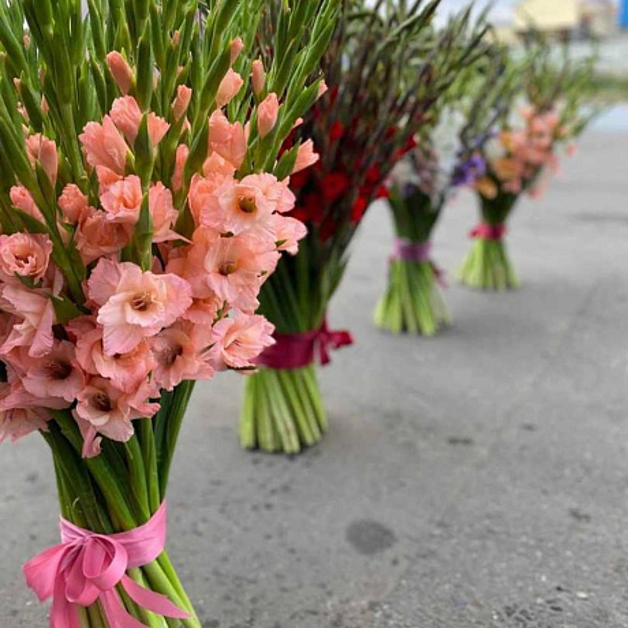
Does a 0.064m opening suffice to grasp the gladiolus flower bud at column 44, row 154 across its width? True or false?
true

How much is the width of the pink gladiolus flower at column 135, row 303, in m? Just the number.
0.11

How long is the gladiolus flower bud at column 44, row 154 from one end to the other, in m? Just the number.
0.06

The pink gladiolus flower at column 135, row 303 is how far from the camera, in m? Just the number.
1.55

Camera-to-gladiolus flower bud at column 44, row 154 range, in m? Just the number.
1.55

